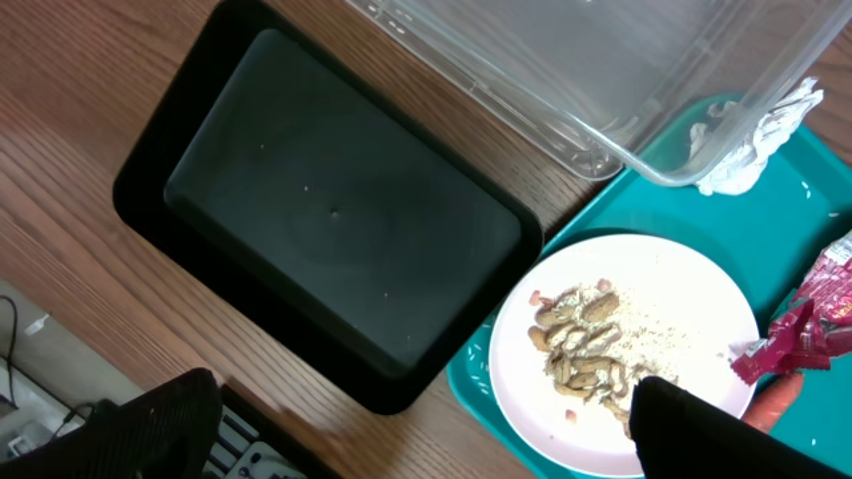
Relative to the gripper's current aim, how far over and up or down is the carrot at pixel (776, 398)? -> Right by 0.250 metres and down by 0.164 metres
Which way, and how far, should the hand shift sideways to be centered on the black tray at pixel (300, 194)? -> Left by 0.098 metres
Is the teal tray at pixel (762, 232) within a radius of 0.5 metres around the gripper fingertips? -> Yep
